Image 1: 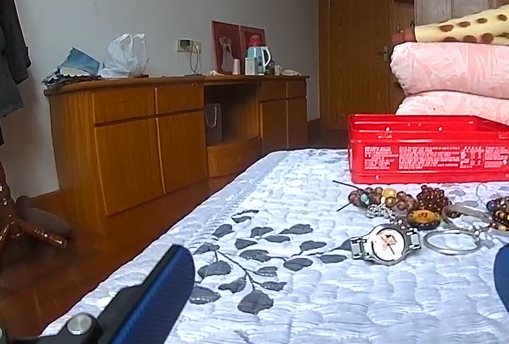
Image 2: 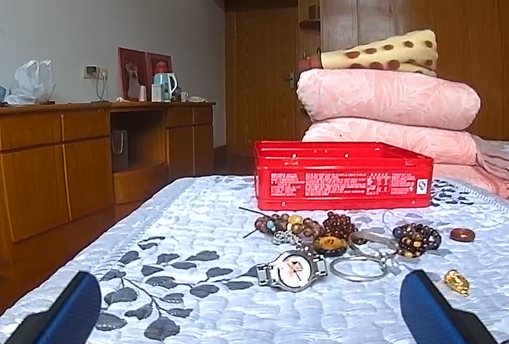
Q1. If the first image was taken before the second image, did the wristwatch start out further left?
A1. no

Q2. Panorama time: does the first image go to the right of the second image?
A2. no

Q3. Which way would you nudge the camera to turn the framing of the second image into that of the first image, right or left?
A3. left

